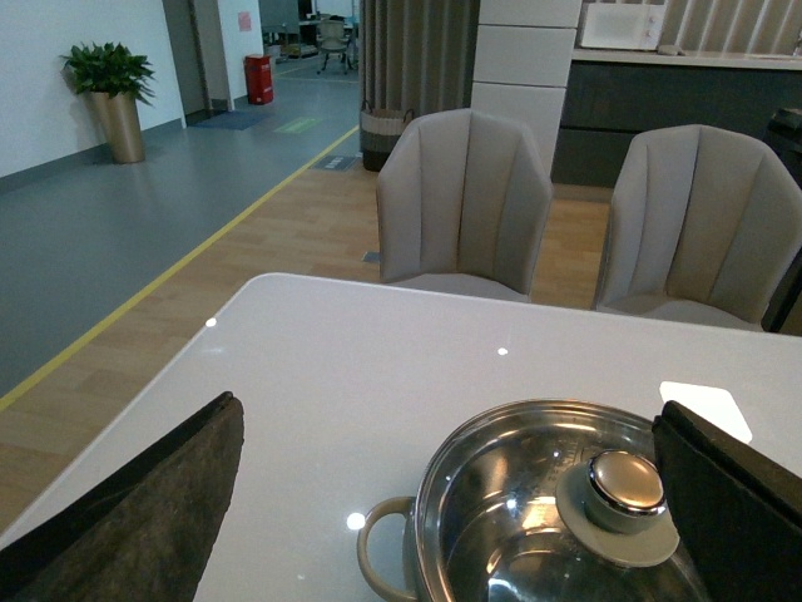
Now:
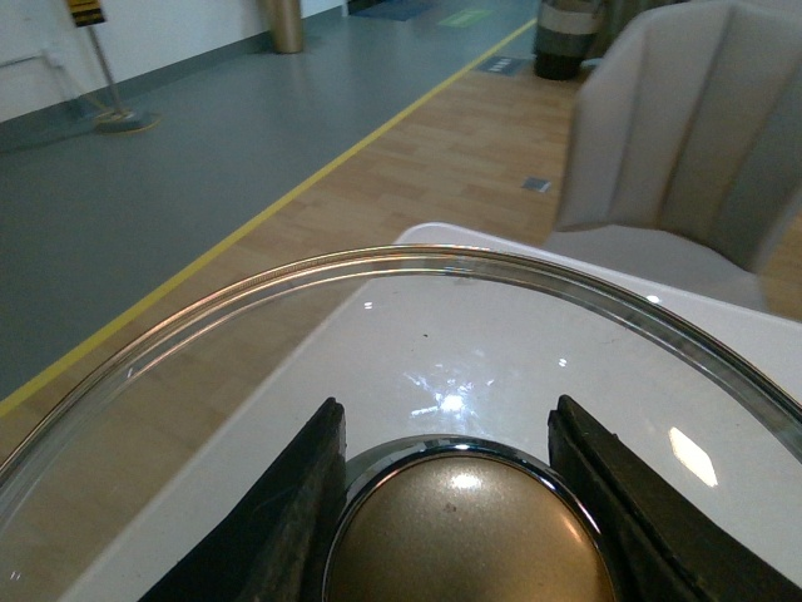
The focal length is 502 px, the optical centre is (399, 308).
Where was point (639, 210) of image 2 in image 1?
[442, 260]
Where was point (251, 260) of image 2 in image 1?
[108, 356]
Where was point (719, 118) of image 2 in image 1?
[480, 187]
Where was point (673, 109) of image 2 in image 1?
[448, 184]
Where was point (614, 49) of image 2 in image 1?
[399, 144]
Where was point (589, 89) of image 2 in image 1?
[385, 173]
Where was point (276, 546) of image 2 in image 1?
on the gripper
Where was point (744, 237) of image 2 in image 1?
[515, 269]
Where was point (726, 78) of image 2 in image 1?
[477, 160]
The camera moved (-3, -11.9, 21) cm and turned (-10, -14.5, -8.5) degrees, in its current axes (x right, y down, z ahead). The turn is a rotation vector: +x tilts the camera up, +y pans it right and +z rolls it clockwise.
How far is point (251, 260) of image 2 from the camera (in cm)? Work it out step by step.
Match in image 1: (108, 356)
Lens distortion: small
Without the rotation = (108, 356) rotated by (10, 14.5, 8.5) degrees = (260, 237)
Parallax in y = 237 - 260 = -23 px
Pixels from centre = 237 - 308 = -71 px
Depth = (focal length * move down - pixels from centre * move ahead) / parallax = (502 * (-11.9) - (-71) * 21) / (-23) = (-5973.8 - (-1491)) / (-23) = -4482.8 / (-23) = 194.9 cm
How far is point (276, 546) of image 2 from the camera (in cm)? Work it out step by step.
Match in image 1: it moves with the camera, so can't triangulate
Depth by eye ≈ 6.2 cm
